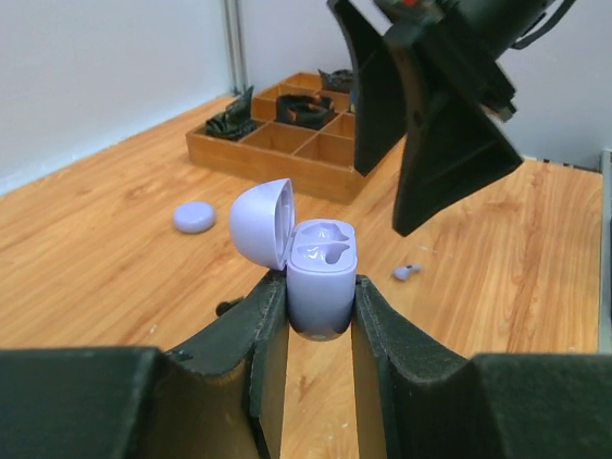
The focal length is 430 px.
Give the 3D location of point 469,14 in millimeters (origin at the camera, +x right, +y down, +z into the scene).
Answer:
(81, -107, 205)

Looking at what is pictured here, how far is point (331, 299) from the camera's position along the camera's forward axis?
0.381 feet

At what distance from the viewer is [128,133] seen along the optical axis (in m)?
0.764

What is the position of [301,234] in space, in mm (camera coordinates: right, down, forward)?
(-1, 2, 137)

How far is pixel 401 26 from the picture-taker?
18.6 centimetres

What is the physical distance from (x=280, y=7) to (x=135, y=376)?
910 mm

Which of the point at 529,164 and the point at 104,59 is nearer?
the point at 529,164

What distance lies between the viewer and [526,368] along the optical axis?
3.3cm

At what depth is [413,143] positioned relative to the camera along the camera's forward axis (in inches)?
8.58

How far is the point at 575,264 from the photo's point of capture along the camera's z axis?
441mm

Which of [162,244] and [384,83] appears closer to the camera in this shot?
[384,83]

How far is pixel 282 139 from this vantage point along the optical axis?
25.47 inches

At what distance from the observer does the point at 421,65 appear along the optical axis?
187 millimetres

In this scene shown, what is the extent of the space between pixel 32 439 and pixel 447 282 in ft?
1.404

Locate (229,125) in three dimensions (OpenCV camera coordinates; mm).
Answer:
(-108, -148, 611)

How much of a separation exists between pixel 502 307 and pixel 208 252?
30.8 cm

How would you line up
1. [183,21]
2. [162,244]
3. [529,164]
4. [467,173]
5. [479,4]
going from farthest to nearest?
1. [183,21]
2. [529,164]
3. [162,244]
4. [467,173]
5. [479,4]

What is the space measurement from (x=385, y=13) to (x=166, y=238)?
366mm

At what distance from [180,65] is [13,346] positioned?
2.000 ft

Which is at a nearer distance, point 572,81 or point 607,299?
point 607,299

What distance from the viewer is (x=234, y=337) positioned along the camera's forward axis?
0.087 metres

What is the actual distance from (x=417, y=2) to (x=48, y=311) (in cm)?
40.8

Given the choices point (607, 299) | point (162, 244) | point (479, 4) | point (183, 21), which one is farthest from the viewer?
point (183, 21)
